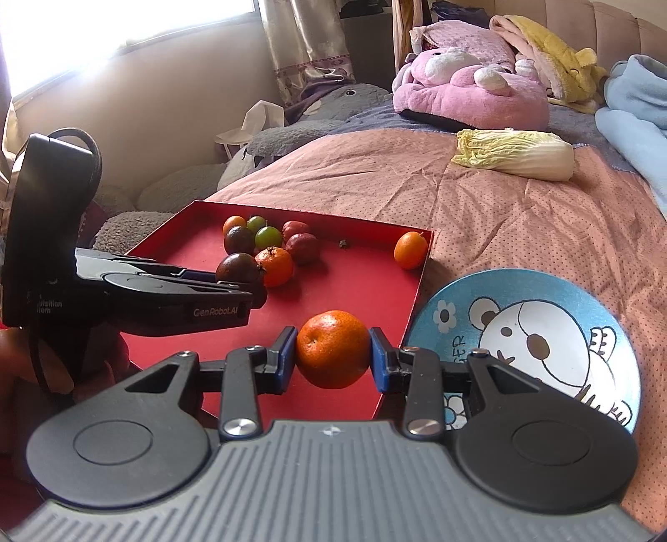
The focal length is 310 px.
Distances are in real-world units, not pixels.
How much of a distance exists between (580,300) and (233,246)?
355mm

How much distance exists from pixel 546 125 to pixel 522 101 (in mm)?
110

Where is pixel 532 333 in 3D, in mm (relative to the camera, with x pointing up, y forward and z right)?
(-63, 227, 174)

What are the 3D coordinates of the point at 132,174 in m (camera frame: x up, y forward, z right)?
(0.353, 1.037, -0.813)

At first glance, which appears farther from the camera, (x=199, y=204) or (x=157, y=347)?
(x=199, y=204)

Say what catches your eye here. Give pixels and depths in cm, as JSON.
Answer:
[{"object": "dimpled tangerine", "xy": [332, 348], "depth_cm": 11.9}, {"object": "blue plate", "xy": [521, 346], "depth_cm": 22.0}]

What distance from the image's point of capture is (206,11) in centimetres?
102.2

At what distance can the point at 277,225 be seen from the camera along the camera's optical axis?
0.375 m

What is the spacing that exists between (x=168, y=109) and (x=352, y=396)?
53.36 inches

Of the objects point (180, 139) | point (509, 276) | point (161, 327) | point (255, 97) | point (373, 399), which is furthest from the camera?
point (255, 97)

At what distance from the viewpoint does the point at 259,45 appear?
4.270 feet

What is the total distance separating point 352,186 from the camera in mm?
449

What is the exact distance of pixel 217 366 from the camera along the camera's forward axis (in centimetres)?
9.0

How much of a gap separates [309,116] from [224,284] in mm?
1283

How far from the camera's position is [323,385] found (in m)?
0.122

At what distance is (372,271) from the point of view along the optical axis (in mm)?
309

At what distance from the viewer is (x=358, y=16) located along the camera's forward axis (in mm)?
1337

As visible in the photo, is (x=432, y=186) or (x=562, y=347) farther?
(x=432, y=186)
